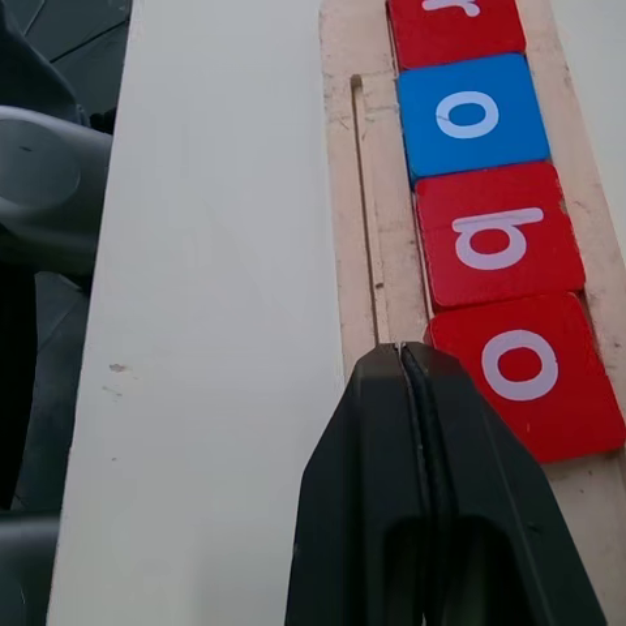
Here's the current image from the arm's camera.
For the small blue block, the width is 0.031 m.
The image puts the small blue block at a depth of 0.117 m.
